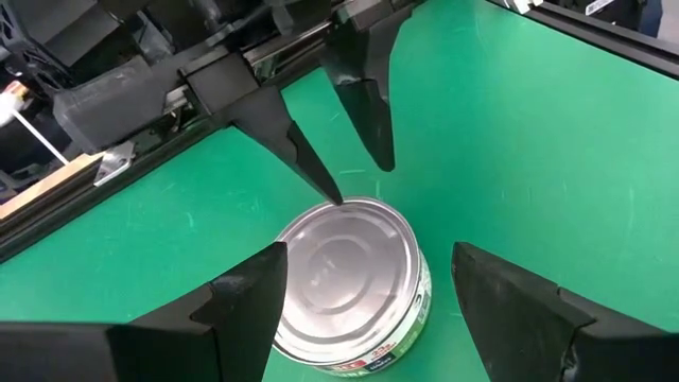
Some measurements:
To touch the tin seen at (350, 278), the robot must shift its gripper 6 mm to the left, 36 mm down and 39 mm forward.
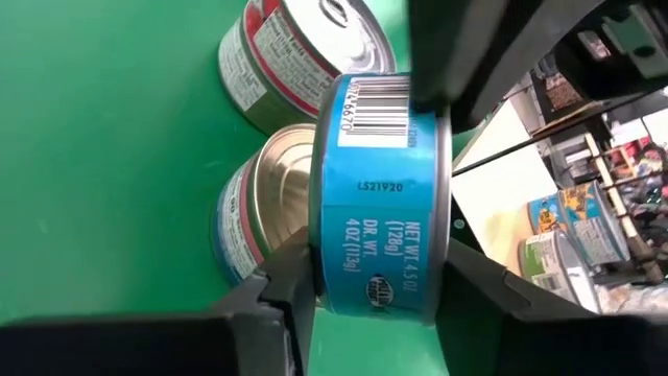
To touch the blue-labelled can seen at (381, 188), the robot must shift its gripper 1 mm to the right, 27 mm up and 21 mm back.
